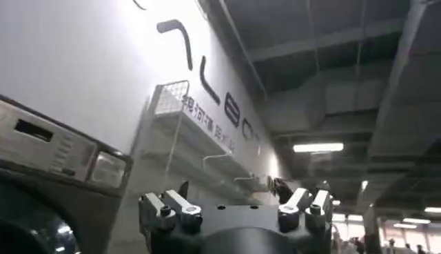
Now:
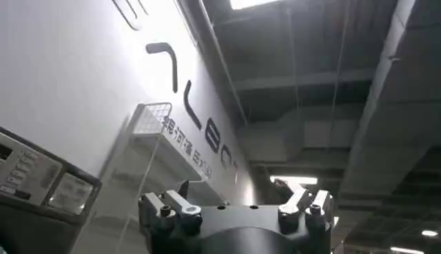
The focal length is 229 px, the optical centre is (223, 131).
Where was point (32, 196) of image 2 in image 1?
[76, 173]
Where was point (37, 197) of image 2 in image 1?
[80, 173]
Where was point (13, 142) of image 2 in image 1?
[52, 126]
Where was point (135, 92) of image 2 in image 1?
[152, 73]
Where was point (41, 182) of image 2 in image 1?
[81, 160]
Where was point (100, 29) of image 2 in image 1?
[110, 13]
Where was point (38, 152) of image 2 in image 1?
[74, 133]
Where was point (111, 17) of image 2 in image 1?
out of view
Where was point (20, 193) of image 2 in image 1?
[66, 171]
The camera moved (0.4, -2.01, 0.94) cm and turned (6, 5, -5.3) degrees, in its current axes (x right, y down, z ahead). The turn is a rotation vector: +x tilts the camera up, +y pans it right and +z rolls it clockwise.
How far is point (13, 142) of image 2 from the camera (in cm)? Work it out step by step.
Match in image 1: (52, 126)
Lens distortion: small
Without the rotation = (52, 126) rotated by (-6, -5, 5.3) degrees = (19, 133)
Shift in y = 133 − 142 = -9 px, too small to triangulate
Depth by eye ≈ 44.7 cm
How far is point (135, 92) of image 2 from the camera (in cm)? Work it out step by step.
Match in image 1: (152, 73)
Lens distortion: small
Without the rotation = (152, 73) rotated by (-6, -5, 5.3) degrees = (136, 89)
Shift in y = 89 − 92 = -3 px, too small to triangulate
Depth by eye ≈ 178.7 cm
